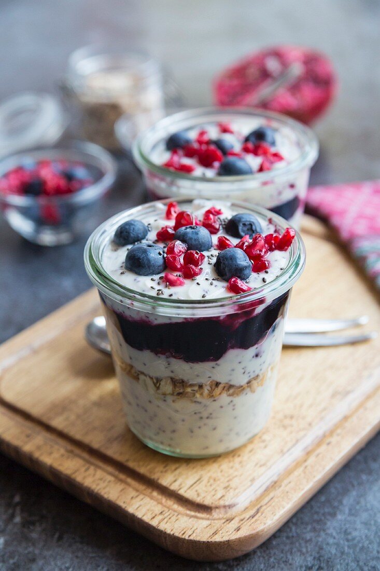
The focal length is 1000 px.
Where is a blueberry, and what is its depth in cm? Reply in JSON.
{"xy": [145, 259], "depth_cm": 42.6}
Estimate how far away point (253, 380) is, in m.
0.448
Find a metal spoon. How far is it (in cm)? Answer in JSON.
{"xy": [290, 333], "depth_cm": 53.6}
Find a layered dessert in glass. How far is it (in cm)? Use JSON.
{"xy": [196, 318], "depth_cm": 41.4}
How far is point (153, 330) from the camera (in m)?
0.422
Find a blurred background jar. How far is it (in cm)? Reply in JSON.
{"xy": [112, 90], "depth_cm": 74.3}
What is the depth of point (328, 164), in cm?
74.0
